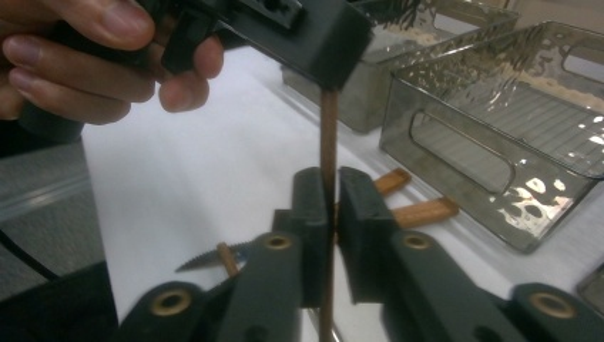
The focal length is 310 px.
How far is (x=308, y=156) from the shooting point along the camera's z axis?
294 mm

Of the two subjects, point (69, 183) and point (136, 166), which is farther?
point (69, 183)

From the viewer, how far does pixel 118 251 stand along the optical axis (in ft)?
0.71

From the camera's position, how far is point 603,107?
0.35 meters

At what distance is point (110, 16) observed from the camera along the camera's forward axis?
0.12 metres

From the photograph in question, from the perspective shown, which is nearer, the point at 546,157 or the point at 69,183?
the point at 546,157

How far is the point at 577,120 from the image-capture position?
0.34 m

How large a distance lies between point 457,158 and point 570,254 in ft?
0.35

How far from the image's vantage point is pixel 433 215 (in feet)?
0.74

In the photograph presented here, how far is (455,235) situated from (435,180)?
0.157 ft

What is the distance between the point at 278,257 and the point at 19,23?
0.15 m

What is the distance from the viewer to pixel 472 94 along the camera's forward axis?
0.36 meters

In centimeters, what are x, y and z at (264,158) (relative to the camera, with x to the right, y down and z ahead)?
(-3.5, -1.1, 29.1)

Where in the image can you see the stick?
[328,143]

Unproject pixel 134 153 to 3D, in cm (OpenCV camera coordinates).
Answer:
(-16.0, -1.7, 29.5)

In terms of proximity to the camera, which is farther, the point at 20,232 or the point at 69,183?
the point at 69,183

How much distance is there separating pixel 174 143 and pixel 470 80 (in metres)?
0.32

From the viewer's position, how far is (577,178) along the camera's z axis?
0.549ft
